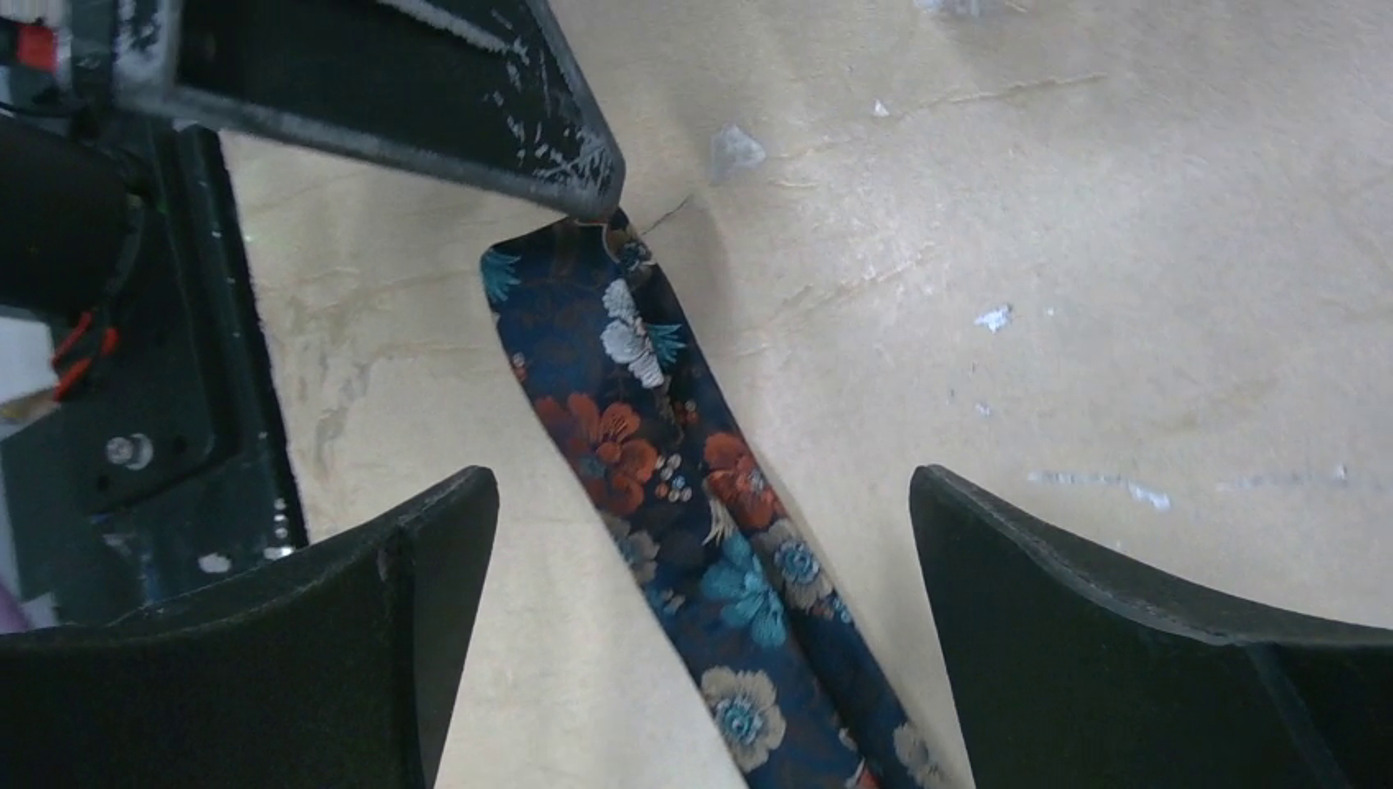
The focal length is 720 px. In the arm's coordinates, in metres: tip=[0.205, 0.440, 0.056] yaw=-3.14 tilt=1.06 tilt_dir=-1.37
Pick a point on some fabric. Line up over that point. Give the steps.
Fabric: at (602, 349)
Where the gripper would land: (752, 482)
Offset right in the picture ≈ -0.024 m
Offset up in the picture ≈ 0.029 m
Picture right, in the arm's axes = (cos(yaw), sin(yaw)) = (cos(-3.14), sin(-3.14)) = (-1.000, -0.002)
Picture up, in the arm's axes = (-sin(yaw), cos(yaw)) = (0.002, -1.000)
Move = offset right × picture right + offset up × picture up = -0.024 × (-1.000, -0.002) + 0.029 × (0.002, -1.000) = (0.024, -0.029) m
New position = tip + move = (0.205, 0.440) + (0.024, -0.029) = (0.229, 0.411) m
Distance to move = √(0.024² + (-0.029)²) = 0.038 m
Lined up already (within 0.02 m)? 0.038 ≥ 0.02, so no
